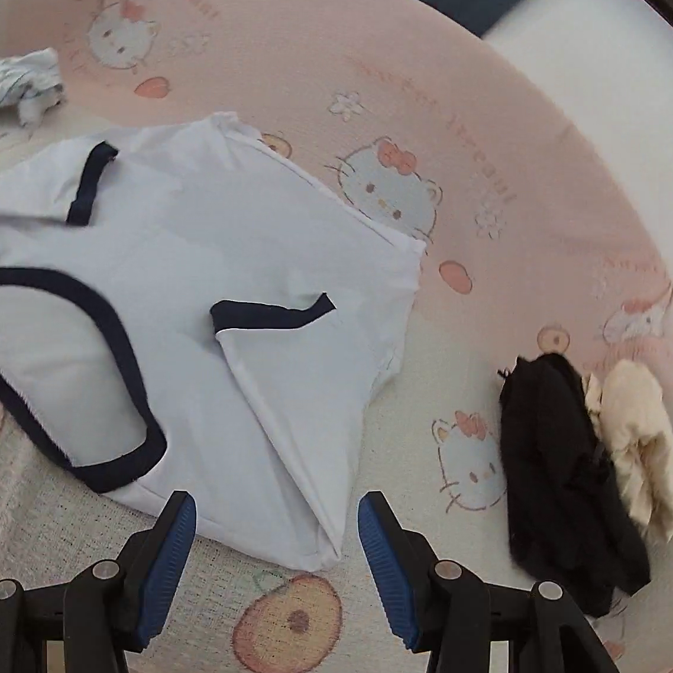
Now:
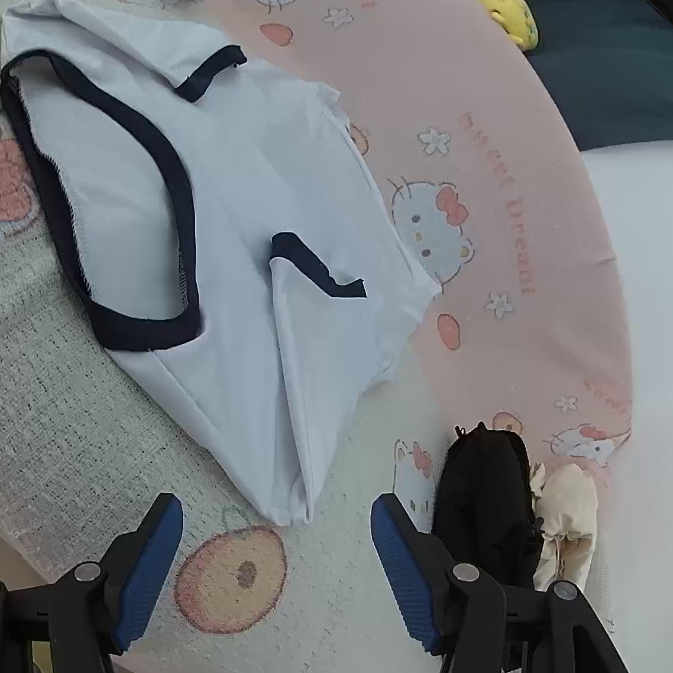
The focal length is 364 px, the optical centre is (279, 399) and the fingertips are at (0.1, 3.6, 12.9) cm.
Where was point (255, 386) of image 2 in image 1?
[245, 458]
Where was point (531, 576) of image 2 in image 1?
[618, 498]
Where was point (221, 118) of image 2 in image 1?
[121, 220]
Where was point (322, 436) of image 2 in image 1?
[331, 469]
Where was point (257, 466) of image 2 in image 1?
[272, 528]
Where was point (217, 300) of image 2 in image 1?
[177, 402]
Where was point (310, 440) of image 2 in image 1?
[316, 482]
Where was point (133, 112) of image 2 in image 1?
[37, 270]
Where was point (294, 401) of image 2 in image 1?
[285, 455]
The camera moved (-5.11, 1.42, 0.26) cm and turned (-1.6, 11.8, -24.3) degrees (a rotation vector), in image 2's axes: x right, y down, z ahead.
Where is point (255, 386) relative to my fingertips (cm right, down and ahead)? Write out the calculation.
Match in image 1: (245, 458)
Lens distortion: small
With the camera's turn undone = (245, 458) rotated by (1.6, -11.8, 24.3) degrees = (149, 414)
Shift in x = 149 − 255 = -106 px
Pixels from centre = 149 − 279 = -130 px
Depth = (focal length × move right − pixels from centre × move ahead) ÷ shift = (364 × (-5.11) − (-130) × 0.26) ÷ (-106) = (-1860.04 − (-33.8)) ÷ (-106) = -1826.24 ÷ (-106) = 17.2 cm
Right of the camera = (x − centre x) × depth ÷ focal length = (255 − 279) × 17.2 ÷ 364 = -1.1 cm
Down from the camera = (y − centre y) × depth ÷ focal length = (386 − 399) × 17.2 ÷ 364 = -0.6 cm
From the fingertips = (right, down, depth) − fingertips = (-1.1, -0.6, 17.2) − (0.1, 3.6, 12.9) = (-1.2, -4.2, 4.3) cm
Would the fingertips close on that exact spot? no
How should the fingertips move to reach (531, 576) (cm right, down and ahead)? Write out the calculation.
Match in image 1: (618, 498)
Lens distortion: too large to triangulate
Depth ≈ 22.8 cm
Right of the camera ≈ 21.7 cm
Down from the camera ≈ 15.2 cm
From the fingertips = (right, down, depth) − fingertips = (21.7, 15.2, 22.8) − (0.1, 3.6, 12.9) = (21.6, 11.6, 9.9) cm
Would the fingertips close on that exact spot? no
